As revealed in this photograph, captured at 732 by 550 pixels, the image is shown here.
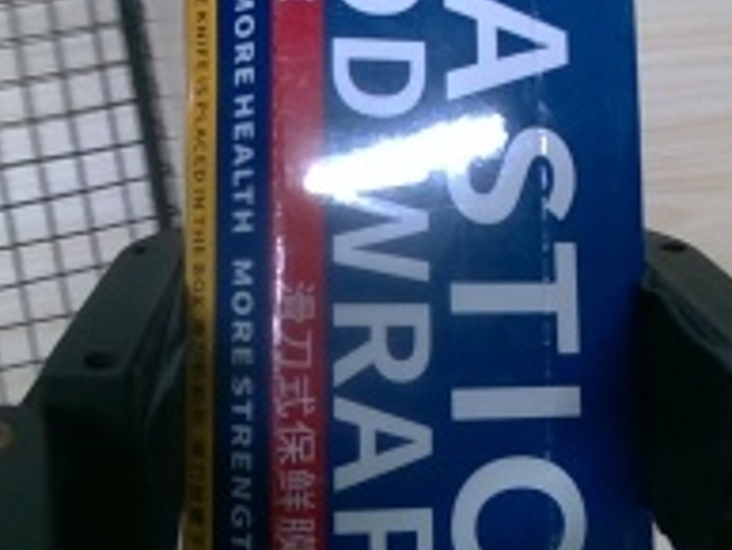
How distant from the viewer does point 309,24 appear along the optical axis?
8.5 cm

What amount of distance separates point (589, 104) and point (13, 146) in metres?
0.222

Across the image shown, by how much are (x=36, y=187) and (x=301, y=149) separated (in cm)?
20.7

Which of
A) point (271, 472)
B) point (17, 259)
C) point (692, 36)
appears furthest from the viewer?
point (692, 36)

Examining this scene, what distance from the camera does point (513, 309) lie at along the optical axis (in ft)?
0.284

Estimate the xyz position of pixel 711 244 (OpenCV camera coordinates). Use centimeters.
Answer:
(12.1, -1.1, 29.5)

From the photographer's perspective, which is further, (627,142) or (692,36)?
(692,36)

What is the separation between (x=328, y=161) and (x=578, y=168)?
0.027 m

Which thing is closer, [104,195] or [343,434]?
[343,434]

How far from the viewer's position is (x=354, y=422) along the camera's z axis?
0.082 meters

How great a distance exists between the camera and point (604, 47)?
0.299 feet

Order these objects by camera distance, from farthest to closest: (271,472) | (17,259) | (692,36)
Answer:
(692,36), (17,259), (271,472)

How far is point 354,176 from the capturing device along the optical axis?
0.277 ft

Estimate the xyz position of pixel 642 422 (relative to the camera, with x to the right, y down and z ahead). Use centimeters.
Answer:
(2.9, 1.5, 8.8)

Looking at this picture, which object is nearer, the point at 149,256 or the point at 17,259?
the point at 149,256

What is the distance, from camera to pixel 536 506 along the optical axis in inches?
3.35

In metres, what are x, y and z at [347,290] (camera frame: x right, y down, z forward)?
(-0.002, 0.001, 0.083)

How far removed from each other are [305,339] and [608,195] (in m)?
0.036

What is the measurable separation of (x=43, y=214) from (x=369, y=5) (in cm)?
20.7

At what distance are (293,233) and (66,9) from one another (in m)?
0.217

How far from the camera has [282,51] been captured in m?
0.084

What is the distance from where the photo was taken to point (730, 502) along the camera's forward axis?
76 millimetres

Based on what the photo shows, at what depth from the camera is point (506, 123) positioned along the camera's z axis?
8.8 cm
